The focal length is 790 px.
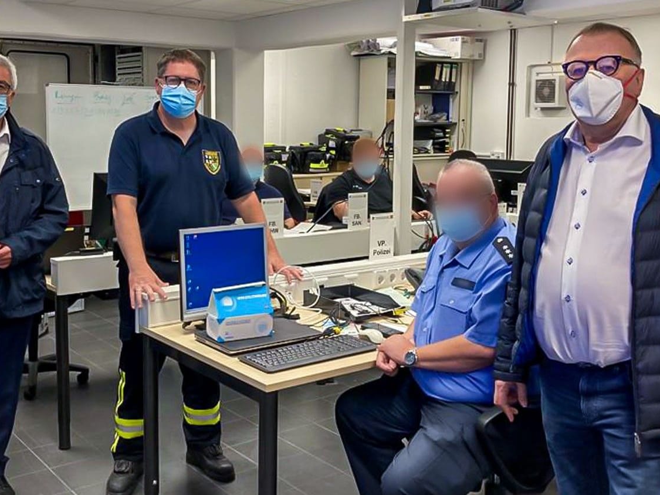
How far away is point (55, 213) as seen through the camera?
2.91 metres

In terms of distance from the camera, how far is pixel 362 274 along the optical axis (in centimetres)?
328

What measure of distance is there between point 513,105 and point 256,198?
584cm

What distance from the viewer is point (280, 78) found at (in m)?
8.26

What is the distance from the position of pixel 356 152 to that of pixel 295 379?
311 cm

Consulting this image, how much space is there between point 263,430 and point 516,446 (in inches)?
28.1

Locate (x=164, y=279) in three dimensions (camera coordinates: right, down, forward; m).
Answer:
(-0.61, 0.12, 2.89)

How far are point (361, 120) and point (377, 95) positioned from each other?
14.0 inches

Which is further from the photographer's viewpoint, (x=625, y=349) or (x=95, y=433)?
(x=95, y=433)

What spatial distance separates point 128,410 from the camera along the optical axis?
2.95m

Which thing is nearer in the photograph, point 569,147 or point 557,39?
point 569,147

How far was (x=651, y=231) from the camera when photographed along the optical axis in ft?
5.66

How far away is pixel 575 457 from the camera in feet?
6.44

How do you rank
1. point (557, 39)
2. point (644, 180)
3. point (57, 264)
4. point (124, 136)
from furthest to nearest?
point (557, 39) > point (57, 264) > point (124, 136) > point (644, 180)

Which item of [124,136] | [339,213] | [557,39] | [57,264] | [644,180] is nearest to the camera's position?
[644,180]

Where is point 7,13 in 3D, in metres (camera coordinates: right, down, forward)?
(-2.15, -1.56, 5.25)

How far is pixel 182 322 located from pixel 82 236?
2.39m

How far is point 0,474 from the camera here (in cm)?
290

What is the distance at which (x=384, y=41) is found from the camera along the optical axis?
327 inches

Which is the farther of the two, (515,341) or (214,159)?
(214,159)

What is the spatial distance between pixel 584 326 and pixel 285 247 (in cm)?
255

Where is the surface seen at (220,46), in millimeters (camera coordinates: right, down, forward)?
(-891, -1637, 6415)

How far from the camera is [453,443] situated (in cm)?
223
